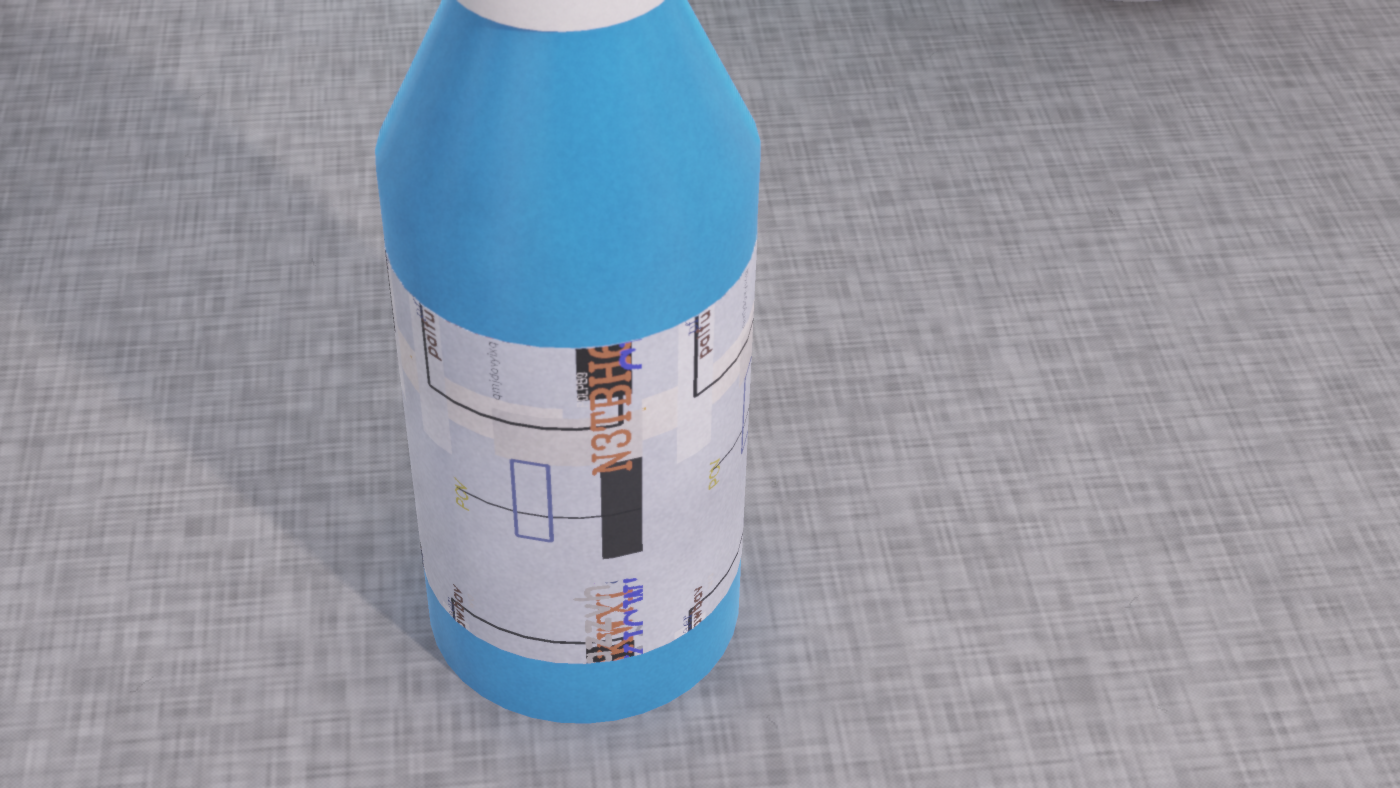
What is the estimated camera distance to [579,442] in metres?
0.263

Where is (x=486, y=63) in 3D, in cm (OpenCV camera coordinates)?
(-2.6, -4.0, 23.7)

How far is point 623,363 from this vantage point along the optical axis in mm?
255

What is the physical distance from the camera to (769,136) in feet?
1.374

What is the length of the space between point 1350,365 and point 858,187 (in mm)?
104

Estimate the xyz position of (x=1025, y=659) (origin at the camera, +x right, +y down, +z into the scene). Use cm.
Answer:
(5.3, 4.3, 31.7)

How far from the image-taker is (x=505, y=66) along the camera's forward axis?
0.774 ft

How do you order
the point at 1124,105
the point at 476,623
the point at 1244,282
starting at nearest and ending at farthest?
the point at 476,623 → the point at 1244,282 → the point at 1124,105

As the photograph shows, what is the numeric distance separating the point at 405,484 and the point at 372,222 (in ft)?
0.243

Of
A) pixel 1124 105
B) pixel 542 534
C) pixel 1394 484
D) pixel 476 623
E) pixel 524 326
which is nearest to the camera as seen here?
pixel 524 326

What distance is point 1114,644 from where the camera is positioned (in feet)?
1.049

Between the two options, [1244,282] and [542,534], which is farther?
[1244,282]

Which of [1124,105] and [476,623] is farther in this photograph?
[1124,105]

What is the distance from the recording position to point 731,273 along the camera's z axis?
0.259 m

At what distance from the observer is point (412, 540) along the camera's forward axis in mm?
334

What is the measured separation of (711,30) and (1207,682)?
0.202 metres

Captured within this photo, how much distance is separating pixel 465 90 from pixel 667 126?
0.082 ft

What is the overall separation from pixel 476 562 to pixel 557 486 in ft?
0.081

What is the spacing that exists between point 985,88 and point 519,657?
19.5cm

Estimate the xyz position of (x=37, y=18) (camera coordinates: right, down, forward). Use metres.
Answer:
(-0.151, -0.085, 0.446)

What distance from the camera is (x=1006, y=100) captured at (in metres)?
0.430

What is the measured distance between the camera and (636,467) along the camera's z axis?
269 mm

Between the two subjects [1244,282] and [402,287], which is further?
[1244,282]
